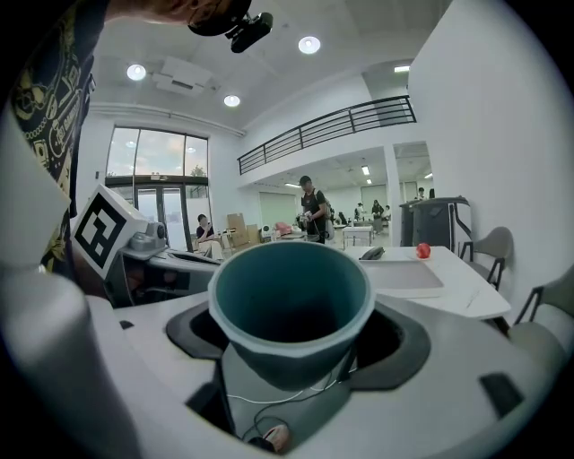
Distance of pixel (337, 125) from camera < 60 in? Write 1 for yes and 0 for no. 0
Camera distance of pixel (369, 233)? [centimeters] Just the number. 294.4
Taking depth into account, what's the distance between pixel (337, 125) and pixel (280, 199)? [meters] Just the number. 4.899
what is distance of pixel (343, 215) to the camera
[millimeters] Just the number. 6485
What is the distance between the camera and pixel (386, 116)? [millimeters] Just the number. 2299
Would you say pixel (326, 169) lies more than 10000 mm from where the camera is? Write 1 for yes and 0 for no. 0
